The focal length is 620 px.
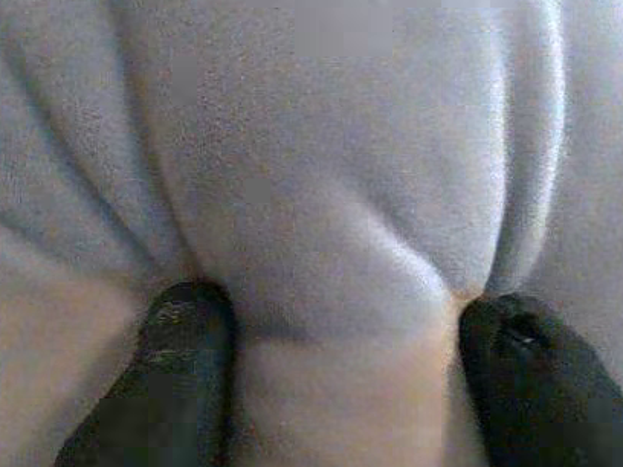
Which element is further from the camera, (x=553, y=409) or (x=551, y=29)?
(x=551, y=29)

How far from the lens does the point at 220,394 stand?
0.264 ft

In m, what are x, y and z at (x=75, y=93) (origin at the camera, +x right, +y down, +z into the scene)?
(-0.033, -0.019, 0.088)

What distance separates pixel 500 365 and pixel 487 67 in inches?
1.63

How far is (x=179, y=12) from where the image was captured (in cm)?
8.2

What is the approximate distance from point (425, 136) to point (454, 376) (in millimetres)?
33

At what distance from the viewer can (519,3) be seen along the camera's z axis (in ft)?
0.303

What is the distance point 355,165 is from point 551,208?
0.037 metres

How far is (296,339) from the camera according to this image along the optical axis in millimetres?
85

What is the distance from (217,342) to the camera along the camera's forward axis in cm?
8.4

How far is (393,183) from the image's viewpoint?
84 mm

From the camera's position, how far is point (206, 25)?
0.268ft

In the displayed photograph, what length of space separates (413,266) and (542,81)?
0.115ft

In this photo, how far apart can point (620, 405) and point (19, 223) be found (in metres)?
0.087

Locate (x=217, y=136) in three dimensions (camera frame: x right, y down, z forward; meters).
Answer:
(-0.013, -0.013, 0.084)

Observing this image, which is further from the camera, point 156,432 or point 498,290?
point 498,290

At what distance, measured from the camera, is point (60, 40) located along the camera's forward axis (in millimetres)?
87

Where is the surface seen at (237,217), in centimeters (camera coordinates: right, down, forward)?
(-1.0, -0.2, 8.6)

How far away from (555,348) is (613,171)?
36 millimetres

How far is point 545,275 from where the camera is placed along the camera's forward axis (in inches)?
3.97
